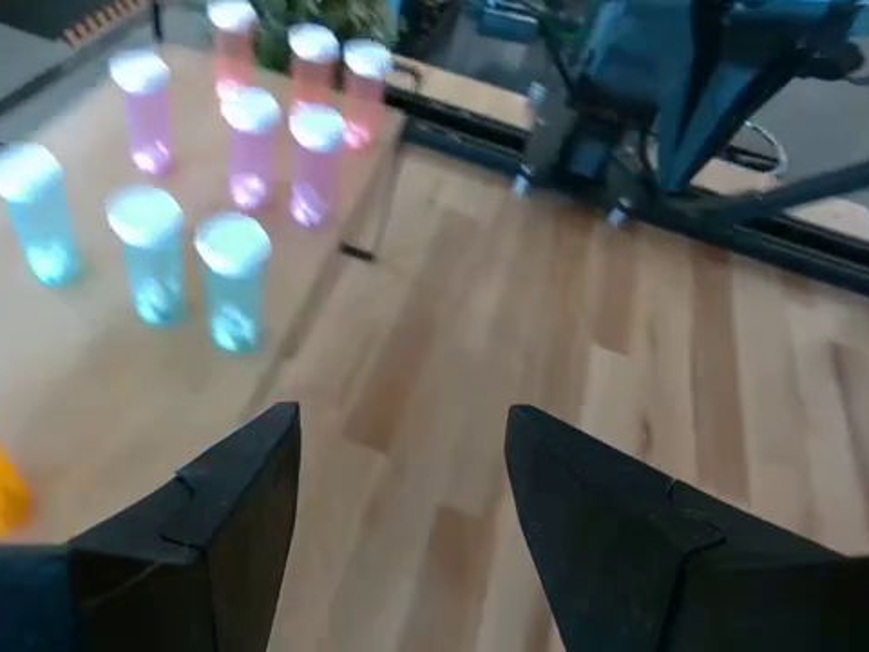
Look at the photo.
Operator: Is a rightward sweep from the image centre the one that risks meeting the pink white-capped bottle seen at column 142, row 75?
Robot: no
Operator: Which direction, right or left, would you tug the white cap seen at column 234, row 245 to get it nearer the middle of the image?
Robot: right
